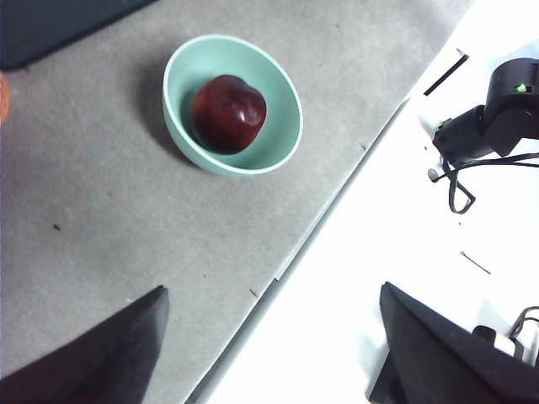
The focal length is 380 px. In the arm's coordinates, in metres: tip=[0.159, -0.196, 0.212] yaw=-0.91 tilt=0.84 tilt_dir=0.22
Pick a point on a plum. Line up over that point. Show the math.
Plum: pixel (227, 113)
Spot straight below the gripper: (165, 331)
Error right in the picture ≈ 0.020 m
Error up in the picture ≈ 0.158 m
Picture right, in the arm's axes = (cos(yaw), sin(yaw)) = (cos(-0.91), sin(-0.91)) = (0.614, -0.790)
Picture up, in the arm's axes = (-sin(yaw), cos(yaw)) = (0.790, 0.614)
Move = error right × picture right + error up × picture up = 0.020 × (0.614, -0.790) + 0.158 × (0.790, 0.614) = (0.137, 0.081) m
Target = tip + move = (0.159, -0.196) + (0.137, 0.081) = (0.296, -0.115) m
Length of the move = √(0.137² + 0.081²) = 0.159 m
Lined up before moving (within 0.02 m)? 0.159 ≥ 0.02, so no
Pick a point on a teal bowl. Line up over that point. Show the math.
Teal bowl: pixel (281, 143)
Spot straight below the gripper: (165, 331)
Error right in the picture ≈ 0.077 m
Error up in the picture ≈ 0.158 m
Picture right, in the arm's axes = (cos(yaw), sin(yaw)) = (cos(-0.91), sin(-0.91)) = (0.614, -0.790)
Picture up, in the arm's axes = (-sin(yaw), cos(yaw)) = (0.790, 0.614)
Move = error right × picture right + error up × picture up = 0.077 × (0.614, -0.790) + 0.158 × (0.790, 0.614) = (0.172, 0.036) m
Target = tip + move = (0.159, -0.196) + (0.172, 0.036) = (0.331, -0.160) m
Length of the move = √(0.172² + 0.036²) = 0.176 m
Lined up before moving (within 0.02 m)? 0.176 ≥ 0.02, so no
